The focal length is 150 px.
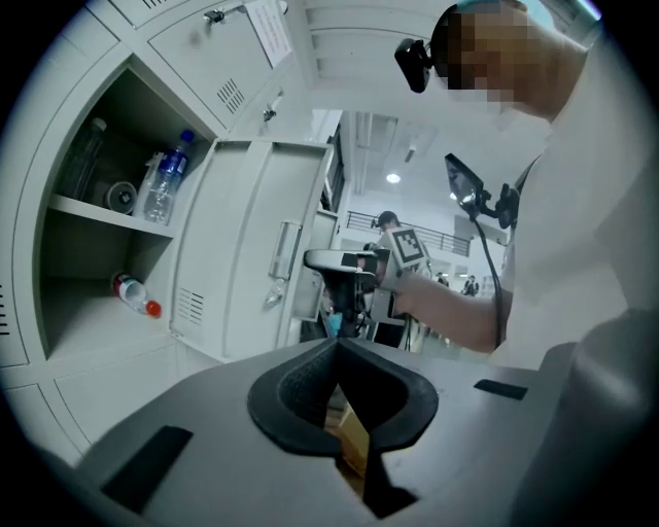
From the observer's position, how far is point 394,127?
3.318 metres

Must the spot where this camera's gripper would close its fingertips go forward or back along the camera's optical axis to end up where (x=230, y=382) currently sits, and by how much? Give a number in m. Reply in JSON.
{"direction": "back", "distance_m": 0.061}

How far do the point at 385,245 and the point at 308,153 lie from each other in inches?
8.99

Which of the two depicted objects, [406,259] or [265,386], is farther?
[406,259]

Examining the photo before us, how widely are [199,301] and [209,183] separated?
248mm

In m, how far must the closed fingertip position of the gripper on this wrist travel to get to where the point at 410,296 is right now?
0.173

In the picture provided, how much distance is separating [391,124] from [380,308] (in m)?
5.222

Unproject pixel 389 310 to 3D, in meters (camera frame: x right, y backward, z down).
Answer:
(0.089, -0.229, 0.073)

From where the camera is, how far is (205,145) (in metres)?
0.262

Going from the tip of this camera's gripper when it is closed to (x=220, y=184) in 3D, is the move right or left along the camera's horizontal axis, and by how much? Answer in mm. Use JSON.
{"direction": "left", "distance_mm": 240}

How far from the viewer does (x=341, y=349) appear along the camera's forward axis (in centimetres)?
9.5

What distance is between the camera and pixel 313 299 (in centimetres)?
58.6

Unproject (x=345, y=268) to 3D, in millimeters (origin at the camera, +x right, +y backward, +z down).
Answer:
(18, -217, 7)

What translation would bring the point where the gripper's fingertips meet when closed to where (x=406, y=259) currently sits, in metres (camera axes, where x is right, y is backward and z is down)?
(0.104, -0.113, -0.059)

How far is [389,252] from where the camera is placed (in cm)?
21.9

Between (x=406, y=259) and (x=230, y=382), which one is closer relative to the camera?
(x=230, y=382)

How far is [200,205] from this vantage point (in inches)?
10.12

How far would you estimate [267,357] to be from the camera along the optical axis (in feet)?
0.243

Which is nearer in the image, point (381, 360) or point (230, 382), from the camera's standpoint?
point (230, 382)

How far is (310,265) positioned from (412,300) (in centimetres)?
17.4

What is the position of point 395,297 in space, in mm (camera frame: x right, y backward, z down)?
(102, -237, 56)

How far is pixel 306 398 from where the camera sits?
0.067 m

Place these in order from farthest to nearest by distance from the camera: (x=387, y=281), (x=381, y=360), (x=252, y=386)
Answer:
(x=387, y=281)
(x=381, y=360)
(x=252, y=386)

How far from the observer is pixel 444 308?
0.237m

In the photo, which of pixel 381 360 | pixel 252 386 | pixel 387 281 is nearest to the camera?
pixel 252 386

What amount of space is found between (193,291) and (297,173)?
0.321 meters

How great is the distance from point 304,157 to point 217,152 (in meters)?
0.203
